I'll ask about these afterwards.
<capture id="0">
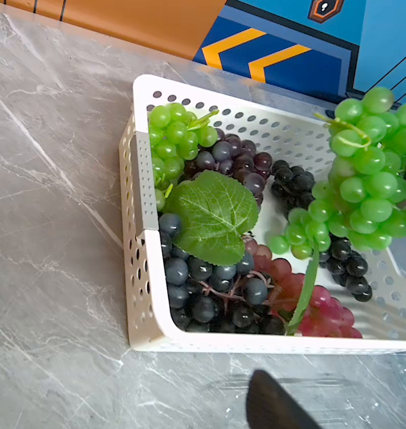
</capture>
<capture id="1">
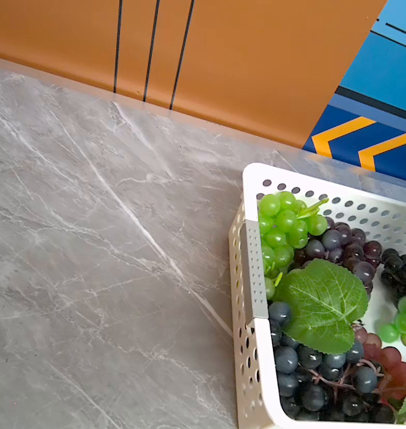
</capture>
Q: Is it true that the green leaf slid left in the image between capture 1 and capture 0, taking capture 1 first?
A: Yes.
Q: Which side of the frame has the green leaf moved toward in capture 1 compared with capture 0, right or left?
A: Right.
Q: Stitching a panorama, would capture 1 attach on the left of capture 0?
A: Yes.
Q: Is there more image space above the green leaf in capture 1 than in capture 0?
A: Yes.
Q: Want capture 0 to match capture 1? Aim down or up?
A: Up.
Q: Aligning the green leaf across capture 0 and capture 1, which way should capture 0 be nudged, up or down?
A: Down.
